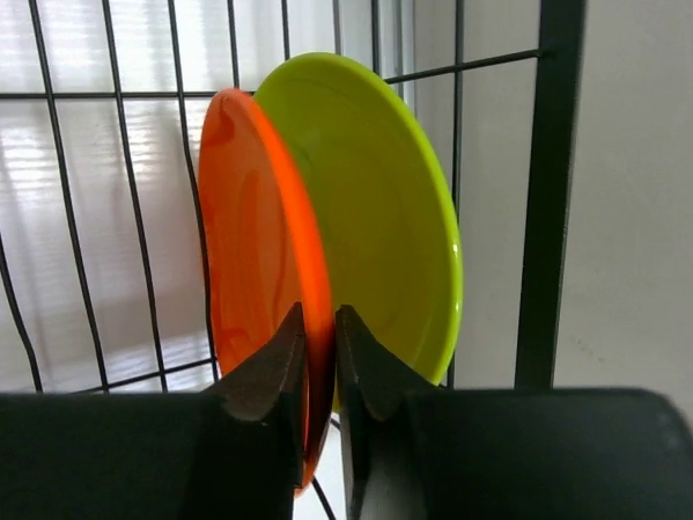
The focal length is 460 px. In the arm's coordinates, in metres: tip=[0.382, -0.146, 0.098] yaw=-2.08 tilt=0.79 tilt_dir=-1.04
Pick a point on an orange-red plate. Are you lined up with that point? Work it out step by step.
Orange-red plate: at (259, 278)
Where the gripper would land if lowered vertically: (283, 288)
Error right in the picture ≈ -0.004 m
Error up in the picture ≈ 0.000 m
Picture right, in the arm's axes = (cos(yaw), sin(yaw)) = (cos(-2.08), sin(-2.08)) = (-0.487, -0.873)
Picture up, in the arm's axes = (-sin(yaw), cos(yaw)) = (0.873, -0.487)
Move = error right × picture right + error up × picture up = -0.004 × (-0.487, -0.873) + 0.000 × (0.873, -0.487) = (0.002, 0.003) m
Target = tip + move = (0.382, -0.146) + (0.002, 0.003) = (0.384, -0.143) m
Distance to move = √(0.002² + 0.003²) = 0.004 m
Lined up (within 0.02 m)? 0.004 < 0.02, so yes
